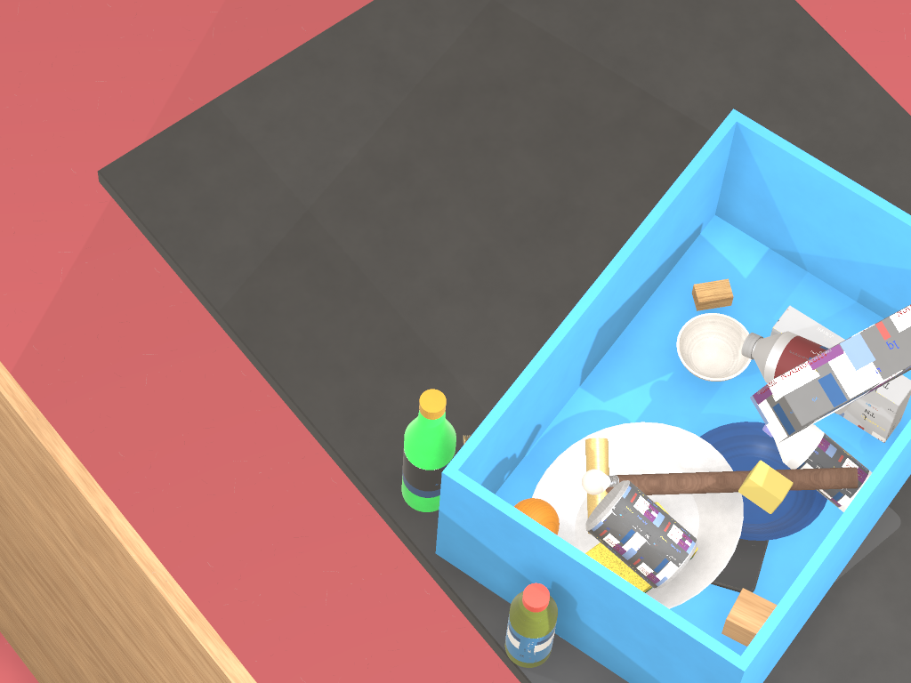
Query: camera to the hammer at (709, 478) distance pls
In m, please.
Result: It's roughly 3.29 metres from the lens.
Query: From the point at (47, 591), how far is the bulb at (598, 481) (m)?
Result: Roughly 0.70 metres in a straight line.
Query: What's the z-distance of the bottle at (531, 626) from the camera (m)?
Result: It's about 3.19 metres away.
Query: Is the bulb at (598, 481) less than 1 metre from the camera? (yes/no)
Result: No
